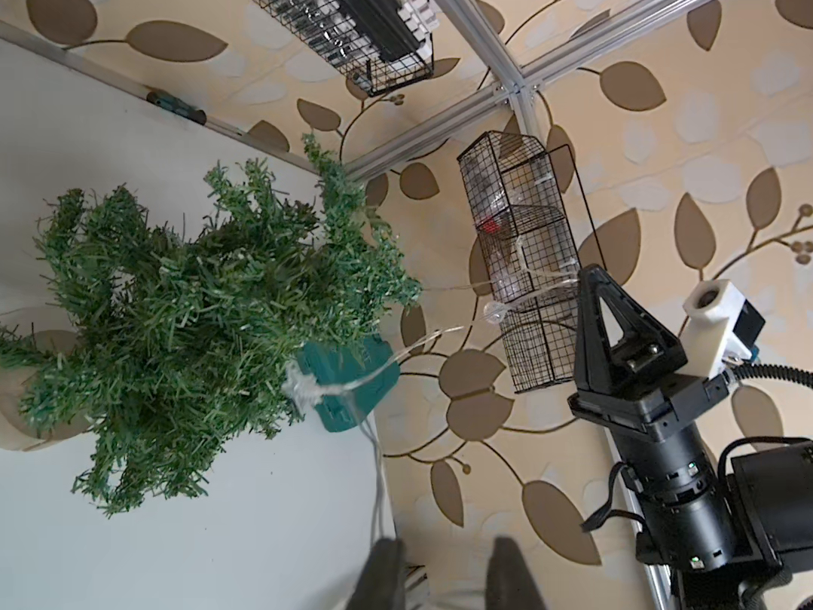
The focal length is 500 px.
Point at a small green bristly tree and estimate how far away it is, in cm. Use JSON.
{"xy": [194, 317], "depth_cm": 33.3}
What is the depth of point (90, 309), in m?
0.383
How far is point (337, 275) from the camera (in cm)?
31.6
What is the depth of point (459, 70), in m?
0.851
